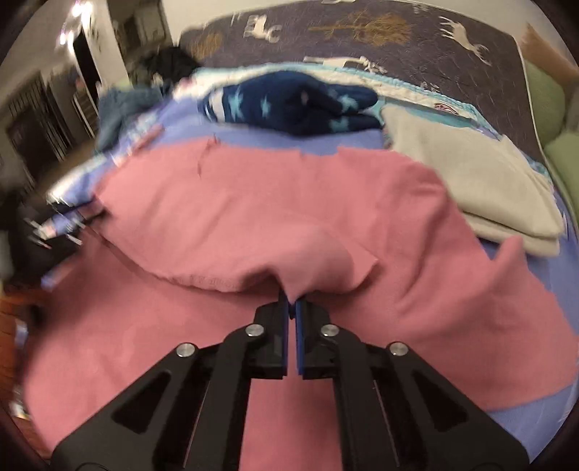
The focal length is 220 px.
Where along the depth axis is the pink garment at pixel (253, 217), counting from the camera? Answer in a sentence. Answer: The pink garment at pixel (253, 217) appears at a camera distance of 0.181 m.
How much distance separates the camera from the surface at (325, 121)? Answer in a sentence. Answer: The estimated depth of the surface at (325, 121) from the camera is 0.272 m.
What distance separates the surface at (249, 182) from the camera? Answer in a sentence. Answer: Along the camera's viewing axis, the surface at (249, 182) is 0.217 m out.
I'm wondering how far the surface at (249, 182) is from the surface at (379, 65). Answer in a sentence. Answer: The direct distance between the surface at (379, 65) and the surface at (249, 182) works out to 0.737 m.
